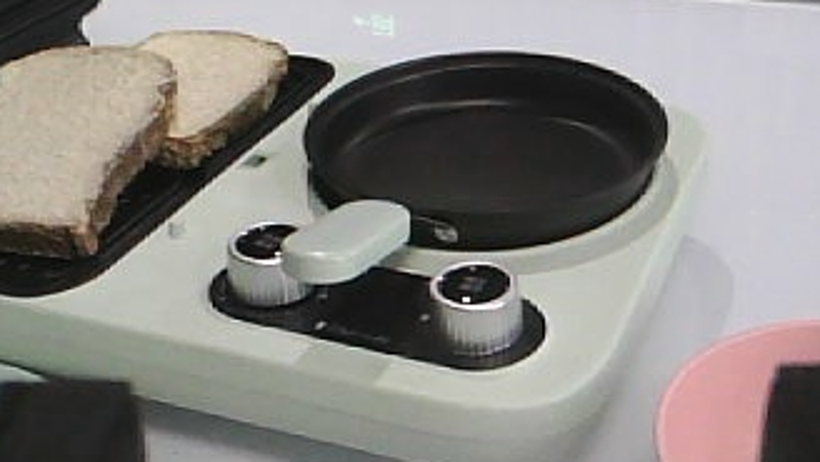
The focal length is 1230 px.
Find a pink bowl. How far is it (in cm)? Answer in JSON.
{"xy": [711, 415], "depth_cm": 41.7}
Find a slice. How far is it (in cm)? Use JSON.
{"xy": [26, 173], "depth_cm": 52.9}
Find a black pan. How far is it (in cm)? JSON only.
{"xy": [511, 148], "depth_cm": 58.1}
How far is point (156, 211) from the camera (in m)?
0.536
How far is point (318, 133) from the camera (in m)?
0.564
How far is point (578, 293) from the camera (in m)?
0.460
